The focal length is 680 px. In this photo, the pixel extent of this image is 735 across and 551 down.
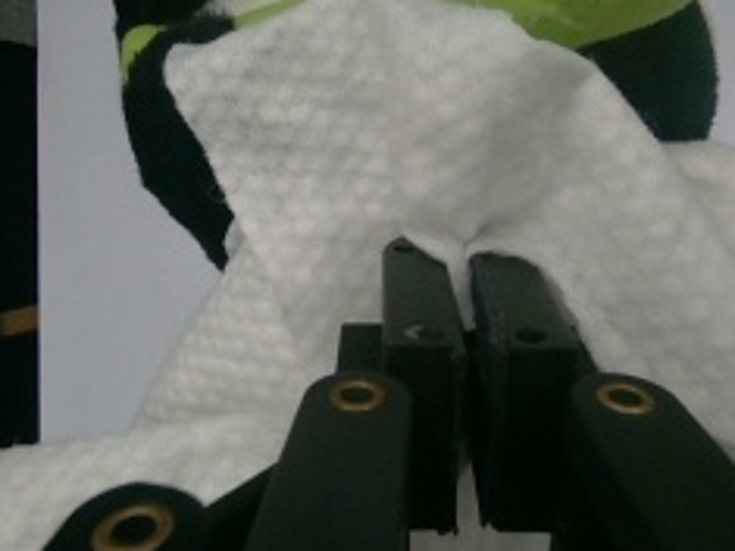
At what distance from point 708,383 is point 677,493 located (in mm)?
41

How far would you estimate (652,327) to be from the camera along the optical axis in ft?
0.306

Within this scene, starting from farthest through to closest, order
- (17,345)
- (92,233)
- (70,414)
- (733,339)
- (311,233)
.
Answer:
1. (17,345)
2. (92,233)
3. (70,414)
4. (311,233)
5. (733,339)

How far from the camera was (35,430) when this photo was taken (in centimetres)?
29.7

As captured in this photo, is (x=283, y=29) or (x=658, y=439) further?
(x=283, y=29)

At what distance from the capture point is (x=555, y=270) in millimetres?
97

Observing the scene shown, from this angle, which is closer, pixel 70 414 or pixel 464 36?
pixel 464 36

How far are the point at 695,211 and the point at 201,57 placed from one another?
76mm

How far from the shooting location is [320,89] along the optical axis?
0.341ft

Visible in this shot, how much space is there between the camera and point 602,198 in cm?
9.6

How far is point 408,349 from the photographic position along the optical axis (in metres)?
0.077

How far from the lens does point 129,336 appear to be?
0.214 meters

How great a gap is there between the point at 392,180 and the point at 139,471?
0.056 metres

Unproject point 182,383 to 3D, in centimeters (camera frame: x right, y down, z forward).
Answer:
(-3.2, 1.8, 11.9)

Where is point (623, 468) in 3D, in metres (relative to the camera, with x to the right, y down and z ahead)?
(0.022, 0.017, 0.059)

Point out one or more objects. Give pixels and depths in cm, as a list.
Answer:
- wipe (392, 126): 10.2 cm

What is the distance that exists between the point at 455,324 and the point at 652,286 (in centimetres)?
3.1

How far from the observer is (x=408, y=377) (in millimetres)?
77
